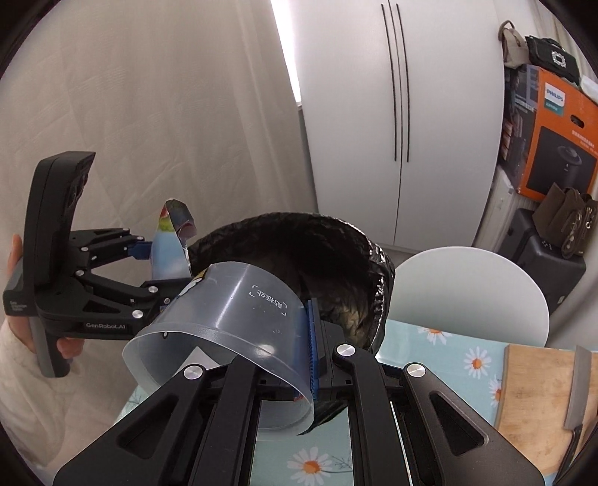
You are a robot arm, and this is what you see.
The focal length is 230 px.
greater camera distance (the translucent plastic cup located at (232, 329), the surface at (164, 302)) = The surface at (164, 302)
the surface at (467, 360) depth from viewpoint = 257 mm
the surface at (193, 111) camera depth = 528 mm
depth at the surface at (458, 95) = 634 mm
